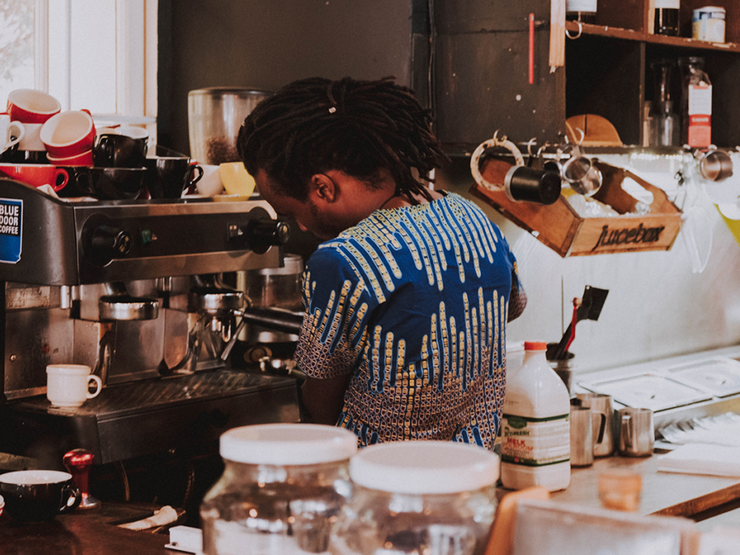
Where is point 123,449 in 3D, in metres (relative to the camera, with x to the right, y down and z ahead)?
(-0.49, 0.34, 1.89)

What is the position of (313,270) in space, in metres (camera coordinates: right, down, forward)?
(-0.10, -0.01, 1.63)

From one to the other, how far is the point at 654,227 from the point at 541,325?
0.52m

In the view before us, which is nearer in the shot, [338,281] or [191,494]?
[338,281]

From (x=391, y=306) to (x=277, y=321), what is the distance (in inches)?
26.1

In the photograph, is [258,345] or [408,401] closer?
[408,401]

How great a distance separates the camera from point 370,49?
2584mm

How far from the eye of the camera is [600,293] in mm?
2715

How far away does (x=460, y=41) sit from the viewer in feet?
8.44

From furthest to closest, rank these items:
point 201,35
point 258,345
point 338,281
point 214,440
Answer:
1. point 201,35
2. point 258,345
3. point 214,440
4. point 338,281

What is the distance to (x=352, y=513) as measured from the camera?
77 centimetres

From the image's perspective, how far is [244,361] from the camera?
8.12 feet

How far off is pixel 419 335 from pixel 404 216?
21 centimetres

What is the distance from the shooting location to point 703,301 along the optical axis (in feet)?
12.7

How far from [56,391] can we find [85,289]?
0.85 feet

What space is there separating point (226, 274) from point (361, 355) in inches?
32.1

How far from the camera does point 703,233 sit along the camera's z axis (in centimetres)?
383

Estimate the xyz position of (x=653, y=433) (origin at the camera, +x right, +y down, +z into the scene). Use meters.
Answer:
(0.80, 0.44, 2.68)

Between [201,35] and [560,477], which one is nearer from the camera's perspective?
[560,477]

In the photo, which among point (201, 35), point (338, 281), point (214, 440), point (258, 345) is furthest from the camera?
point (201, 35)

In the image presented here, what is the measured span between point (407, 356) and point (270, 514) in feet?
2.78

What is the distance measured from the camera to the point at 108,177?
6.39ft

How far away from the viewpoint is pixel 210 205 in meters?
2.12
